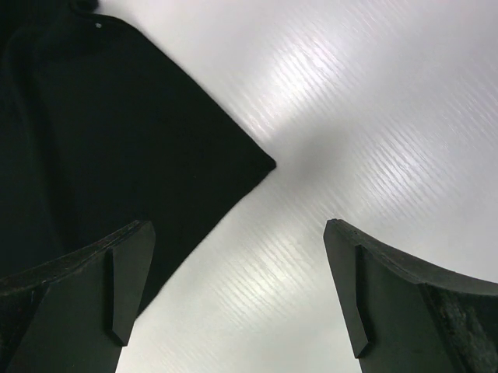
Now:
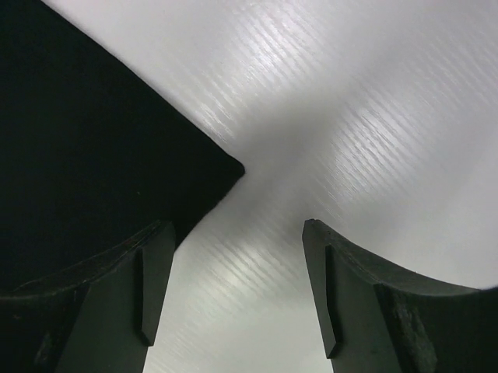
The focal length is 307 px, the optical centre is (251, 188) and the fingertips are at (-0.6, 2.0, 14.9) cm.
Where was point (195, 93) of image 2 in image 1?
[245, 106]
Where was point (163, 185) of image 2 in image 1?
[213, 171]
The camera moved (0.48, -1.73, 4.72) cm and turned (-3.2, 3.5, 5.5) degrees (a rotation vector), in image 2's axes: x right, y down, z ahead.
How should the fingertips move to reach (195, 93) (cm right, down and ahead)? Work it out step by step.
Match in image 1: (245, 106)
Lens distortion: small
With the camera's turn undone = (245, 106) rotated by (3.2, -3.5, -5.5) degrees = (217, 89)
Disparity in x = 217 − 195 = 22 px
Pixels from centre = 217 − 251 = -34 px
Depth = (focal length × move right − pixels from centre × move ahead) / disparity = (307 × 0.48 − (-34) × 4.72) / 22 = (147.36 − (-160.48)) / 22 = 307.84 / 22 = 14.0 cm
Right of the camera = (x − centre x) × depth / focal length = (195 − 251) × 14.0 / 307 = -2.6 cm
Down from the camera = (y − centre y) × depth / focal length = (93 − 188) × 14.0 / 307 = -4.3 cm
Offset = (right, down, depth) − fingertips = (-2.6, -4.3, 14.0) − (-0.6, 2.0, 14.9) = (-2.0, -6.3, -0.9) cm
Would closing now pinch that exact spot? no
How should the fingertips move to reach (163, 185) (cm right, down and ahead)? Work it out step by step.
Match in image 1: (213, 171)
Lens distortion: small
With the camera's turn undone = (213, 171) rotated by (3.2, -3.5, -5.5) degrees = (191, 158)
Disparity in x = 191 − 163 = 28 px
Pixels from centre = 191 − 251 = -60 px
Depth = (focal length × move right − pixels from centre × move ahead) / disparity = (307 × 0.48 − (-60) × 4.72) / 28 = (147.36 − (-283.2)) / 28 = 430.56 / 28 = 15.4 cm
Right of the camera = (x − centre x) × depth / focal length = (163 − 251) × 15.4 / 307 = -4.4 cm
Down from the camera = (y − centre y) × depth / focal length = (185 − 188) × 15.4 / 307 = -0.2 cm
Offset = (right, down, depth) − fingertips = (-4.4, -0.2, 15.4) − (-0.6, 2.0, 14.9) = (-3.8, -2.2, 0.5) cm
Would closing now pinch that exact spot? no
